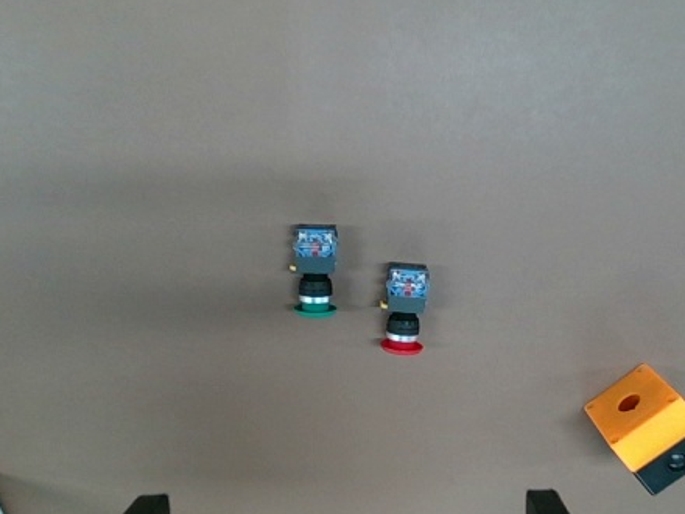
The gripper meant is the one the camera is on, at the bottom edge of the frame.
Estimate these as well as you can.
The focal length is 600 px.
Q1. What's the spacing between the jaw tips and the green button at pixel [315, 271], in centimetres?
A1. Roughly 36.2 centimetres.

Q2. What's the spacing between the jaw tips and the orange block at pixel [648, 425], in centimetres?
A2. Roughly 41.1 centimetres.

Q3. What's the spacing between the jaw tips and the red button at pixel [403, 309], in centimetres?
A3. Roughly 36.1 centimetres.

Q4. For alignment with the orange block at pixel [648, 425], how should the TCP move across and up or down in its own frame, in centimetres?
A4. 23.0 centimetres to the right and 9.9 centimetres down.

